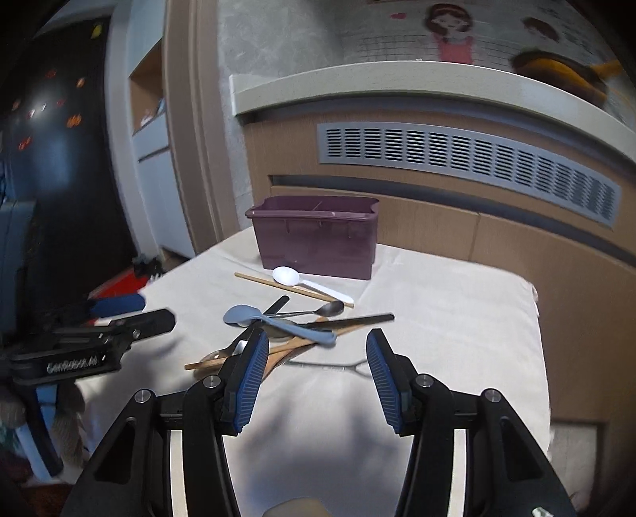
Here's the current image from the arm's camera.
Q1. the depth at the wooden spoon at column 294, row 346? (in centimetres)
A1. 25.3

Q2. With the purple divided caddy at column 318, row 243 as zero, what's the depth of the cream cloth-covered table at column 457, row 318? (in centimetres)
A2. -7.6

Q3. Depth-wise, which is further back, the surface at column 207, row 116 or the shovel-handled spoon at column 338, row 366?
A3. surface at column 207, row 116

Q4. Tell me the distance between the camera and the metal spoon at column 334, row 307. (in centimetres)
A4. 31.0

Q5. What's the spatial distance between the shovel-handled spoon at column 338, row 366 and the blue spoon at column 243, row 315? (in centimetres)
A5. 13.1

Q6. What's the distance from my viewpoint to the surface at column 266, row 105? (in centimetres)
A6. 40.7

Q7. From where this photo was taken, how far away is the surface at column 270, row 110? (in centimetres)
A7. 45.4

